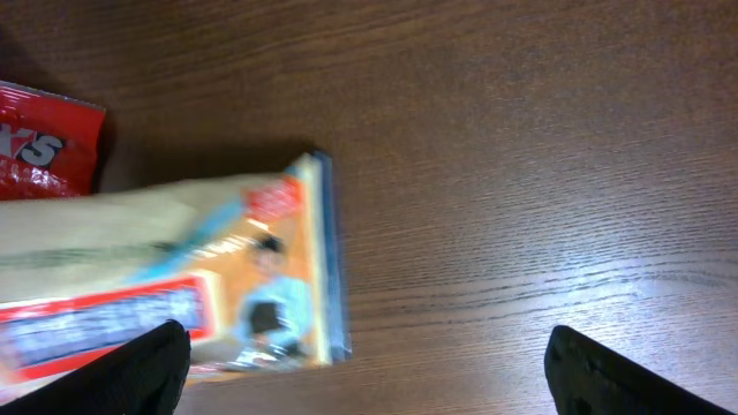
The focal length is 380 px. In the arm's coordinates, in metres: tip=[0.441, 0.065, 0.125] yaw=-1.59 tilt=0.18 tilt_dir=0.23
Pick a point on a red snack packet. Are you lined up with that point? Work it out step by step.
Red snack packet: at (50, 122)
Where the gripper would land: (376, 208)
Error right in the picture ≈ -0.179 m
Error up in the picture ≈ 0.051 m
Picture right, in the arm's axes = (cos(yaw), sin(yaw)) = (cos(-1.59), sin(-1.59)) = (-0.019, -1.000)
Picture up, in the arm's axes = (-sin(yaw), cos(yaw)) = (1.000, -0.019)
Move = error right × picture right + error up × picture up = -0.179 × (-0.019, -1.000) + 0.051 × (1.000, -0.019) = (0.054, 0.178) m
New position = tip + move = (0.441, 0.065) + (0.054, 0.178) = (0.495, 0.243) m
Length of the move = √(0.054² + 0.178²) = 0.186 m
Lined up (within 0.02 m)? 0.186 ≥ 0.02, so no
